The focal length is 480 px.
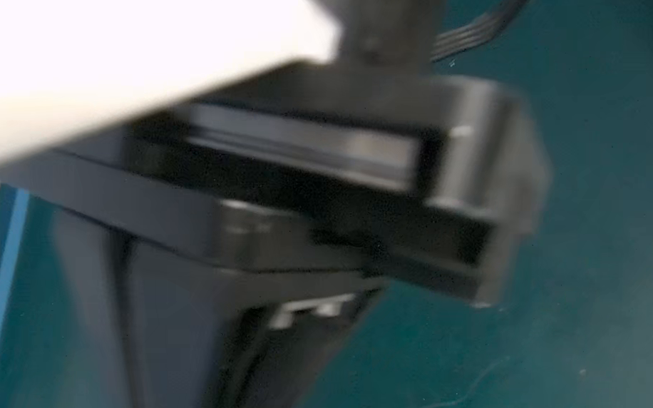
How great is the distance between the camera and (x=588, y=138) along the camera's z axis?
35.0 cm

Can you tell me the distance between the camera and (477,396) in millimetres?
302

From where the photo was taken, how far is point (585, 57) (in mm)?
378

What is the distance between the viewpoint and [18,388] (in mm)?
479

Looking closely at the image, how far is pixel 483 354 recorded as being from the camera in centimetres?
31.2

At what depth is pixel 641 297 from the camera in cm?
29.5

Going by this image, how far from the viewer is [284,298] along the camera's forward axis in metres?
0.082

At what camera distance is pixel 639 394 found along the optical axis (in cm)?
27.3

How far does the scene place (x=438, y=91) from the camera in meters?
0.065
